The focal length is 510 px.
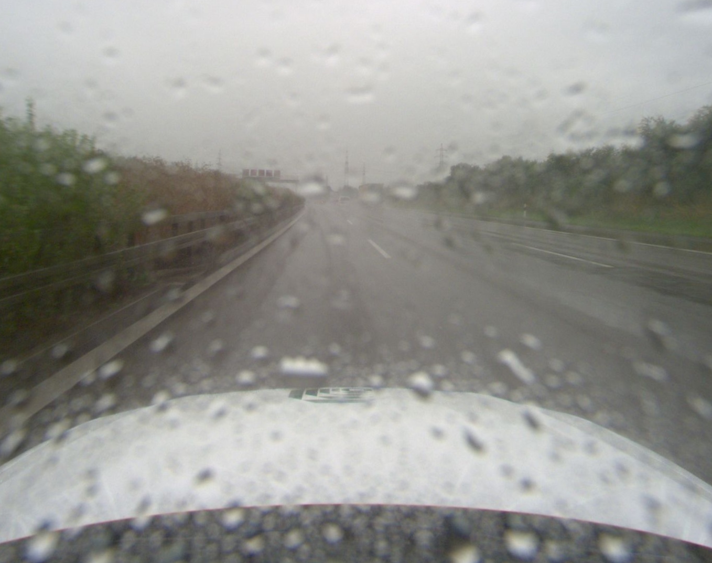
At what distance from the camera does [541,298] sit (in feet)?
26.0

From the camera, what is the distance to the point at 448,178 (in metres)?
76.2

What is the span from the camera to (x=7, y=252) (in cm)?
478

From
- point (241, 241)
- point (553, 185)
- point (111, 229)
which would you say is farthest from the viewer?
point (553, 185)

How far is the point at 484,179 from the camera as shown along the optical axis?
58.0m

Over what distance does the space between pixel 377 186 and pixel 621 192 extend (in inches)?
1900

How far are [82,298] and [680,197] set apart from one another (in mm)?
29748

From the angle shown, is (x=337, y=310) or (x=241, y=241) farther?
(x=241, y=241)

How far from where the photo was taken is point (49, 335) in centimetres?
512

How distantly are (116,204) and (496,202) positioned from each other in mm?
48157

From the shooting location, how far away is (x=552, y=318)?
261 inches

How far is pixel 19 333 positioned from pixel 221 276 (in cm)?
514

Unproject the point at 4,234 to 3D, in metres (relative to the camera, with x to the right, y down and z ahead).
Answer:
(-3.38, -0.44, 4.66)

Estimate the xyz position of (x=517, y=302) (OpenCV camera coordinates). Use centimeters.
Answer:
(230, 23, 767)

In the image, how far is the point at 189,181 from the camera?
12.8 m

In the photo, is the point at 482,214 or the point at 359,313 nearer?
the point at 359,313

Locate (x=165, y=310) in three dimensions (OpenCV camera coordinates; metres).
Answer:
(-2.64, 0.36, 7.01)

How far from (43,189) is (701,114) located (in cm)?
3184

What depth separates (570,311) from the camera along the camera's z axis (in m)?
7.03

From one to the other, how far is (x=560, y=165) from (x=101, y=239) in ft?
144

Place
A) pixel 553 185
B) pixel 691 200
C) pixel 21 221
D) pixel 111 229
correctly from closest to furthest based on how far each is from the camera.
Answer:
pixel 21 221, pixel 111 229, pixel 691 200, pixel 553 185

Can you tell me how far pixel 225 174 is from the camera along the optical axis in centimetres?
1835

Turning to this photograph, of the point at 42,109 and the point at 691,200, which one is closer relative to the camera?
the point at 42,109
